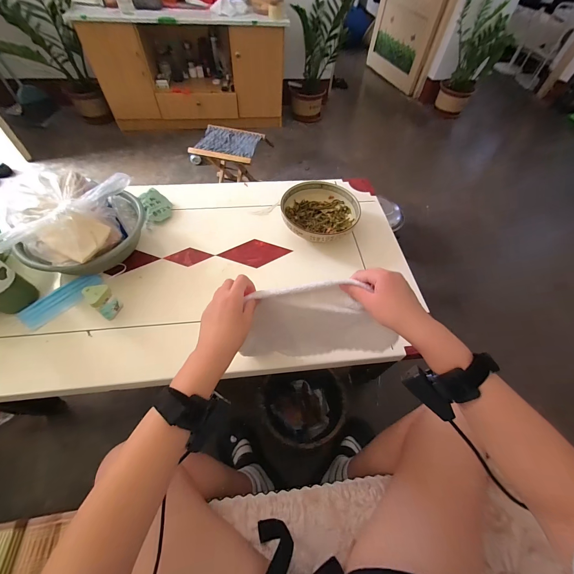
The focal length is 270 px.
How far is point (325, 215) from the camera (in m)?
0.744
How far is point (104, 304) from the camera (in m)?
0.578
